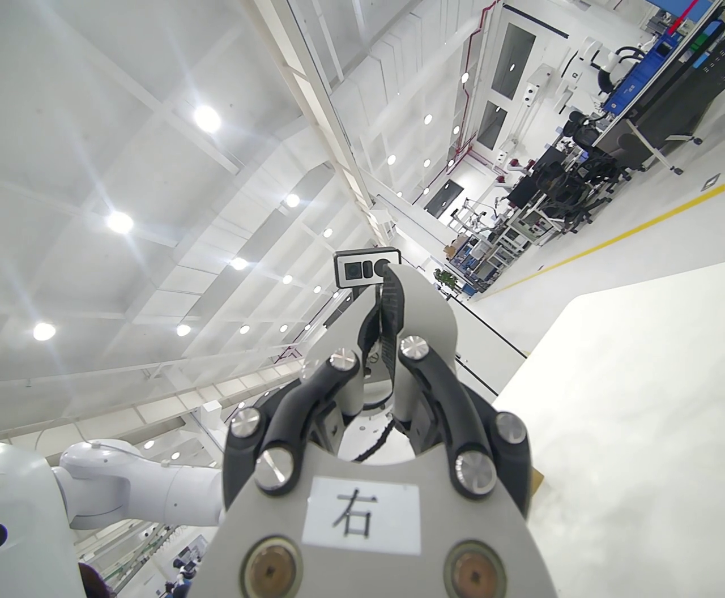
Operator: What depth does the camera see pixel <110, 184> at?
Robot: 2.09 m
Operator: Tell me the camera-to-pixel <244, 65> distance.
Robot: 2.28 m
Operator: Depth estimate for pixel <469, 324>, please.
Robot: 1.72 m
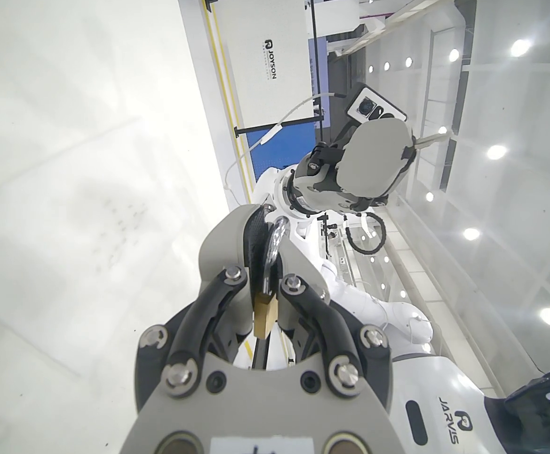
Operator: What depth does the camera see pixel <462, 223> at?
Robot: 5.50 m
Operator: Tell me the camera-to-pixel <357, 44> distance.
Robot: 6.37 m
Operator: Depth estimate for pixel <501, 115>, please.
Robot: 4.26 m
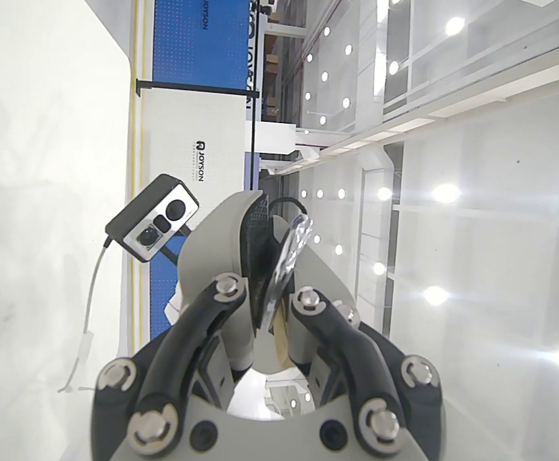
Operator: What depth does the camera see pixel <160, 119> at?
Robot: 3.03 m
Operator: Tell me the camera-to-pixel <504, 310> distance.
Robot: 5.59 m
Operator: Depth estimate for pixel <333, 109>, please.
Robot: 7.61 m
